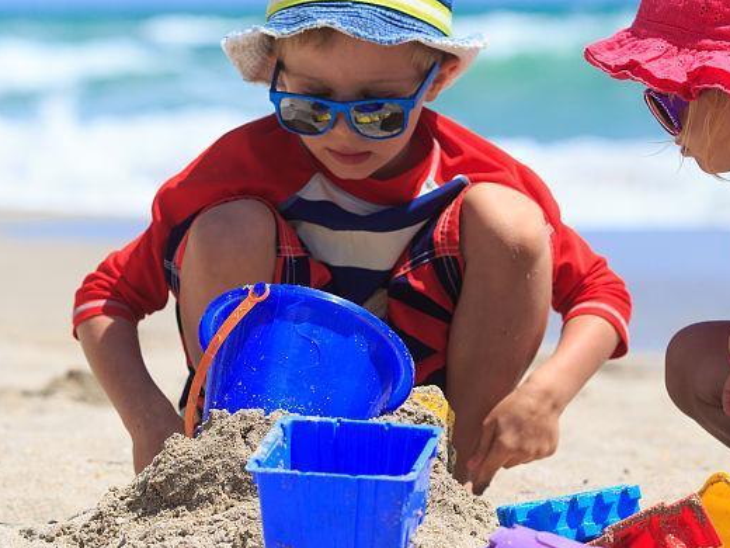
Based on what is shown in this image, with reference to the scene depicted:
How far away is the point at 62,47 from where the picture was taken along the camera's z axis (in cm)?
2546

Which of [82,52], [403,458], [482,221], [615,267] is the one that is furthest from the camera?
[82,52]

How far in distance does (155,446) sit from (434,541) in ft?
2.32

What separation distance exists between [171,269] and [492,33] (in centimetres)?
2098

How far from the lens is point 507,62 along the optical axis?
2066 cm

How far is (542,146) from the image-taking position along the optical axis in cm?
1458

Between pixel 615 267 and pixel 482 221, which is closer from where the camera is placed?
pixel 482 221

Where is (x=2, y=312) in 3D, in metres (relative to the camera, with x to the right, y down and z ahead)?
(-1.49, 0.16, 6.85)

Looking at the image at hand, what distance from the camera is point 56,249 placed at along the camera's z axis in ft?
28.7

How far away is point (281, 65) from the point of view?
3252mm

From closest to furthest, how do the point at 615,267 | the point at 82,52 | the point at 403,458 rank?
the point at 403,458 → the point at 615,267 → the point at 82,52

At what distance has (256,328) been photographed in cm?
292

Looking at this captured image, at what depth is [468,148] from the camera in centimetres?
342

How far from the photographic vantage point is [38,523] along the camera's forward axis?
3345 millimetres

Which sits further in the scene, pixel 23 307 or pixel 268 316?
pixel 23 307

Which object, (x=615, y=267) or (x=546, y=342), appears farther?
(x=615, y=267)

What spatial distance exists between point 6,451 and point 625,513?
167 cm

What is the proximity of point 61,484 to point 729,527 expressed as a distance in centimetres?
166

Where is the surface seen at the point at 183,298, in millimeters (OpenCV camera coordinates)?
(-358, 48, 3271)

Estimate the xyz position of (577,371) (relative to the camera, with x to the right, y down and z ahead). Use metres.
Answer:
(0.42, 0.19, 3.18)

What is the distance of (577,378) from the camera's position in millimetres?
3172

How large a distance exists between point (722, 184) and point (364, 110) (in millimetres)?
7587

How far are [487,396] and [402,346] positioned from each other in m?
0.44
